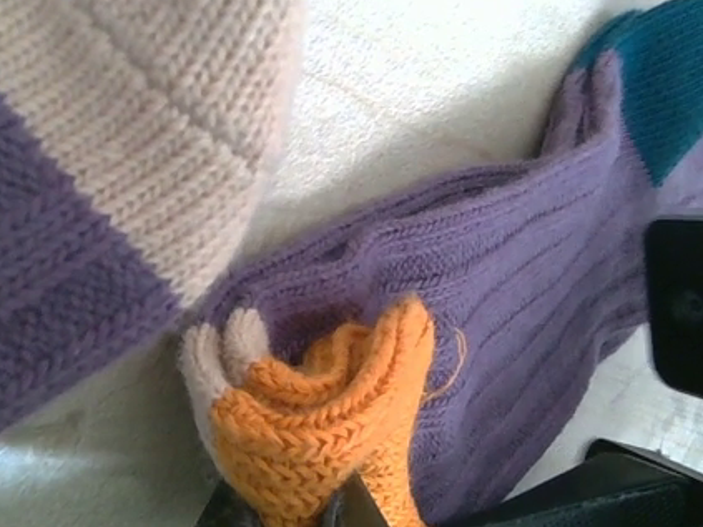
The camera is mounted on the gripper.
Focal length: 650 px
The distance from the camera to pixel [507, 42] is 5 in.
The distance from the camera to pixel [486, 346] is 5 in.
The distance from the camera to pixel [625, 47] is 6 in.
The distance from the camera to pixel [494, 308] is 5 in.
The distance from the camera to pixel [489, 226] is 5 in.
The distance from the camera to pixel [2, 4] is 2 in.
